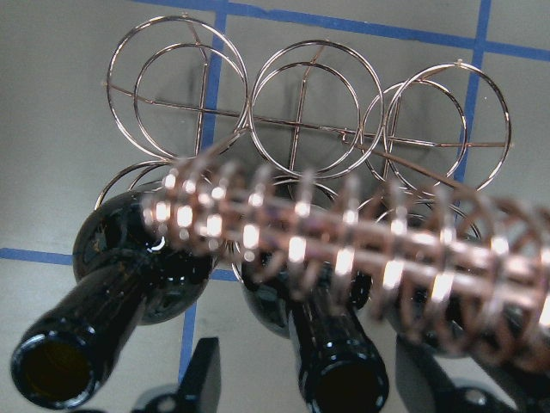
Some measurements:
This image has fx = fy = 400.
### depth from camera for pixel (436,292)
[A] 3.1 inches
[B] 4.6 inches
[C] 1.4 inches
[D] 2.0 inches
B

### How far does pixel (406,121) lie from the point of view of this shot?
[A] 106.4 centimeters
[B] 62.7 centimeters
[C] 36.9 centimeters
C

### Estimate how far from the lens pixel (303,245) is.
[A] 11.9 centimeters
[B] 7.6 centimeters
A

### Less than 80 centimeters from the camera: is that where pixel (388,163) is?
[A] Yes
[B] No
A

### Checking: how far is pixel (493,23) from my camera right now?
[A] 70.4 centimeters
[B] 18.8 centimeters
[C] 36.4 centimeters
C

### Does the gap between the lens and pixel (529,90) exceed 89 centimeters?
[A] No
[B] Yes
A

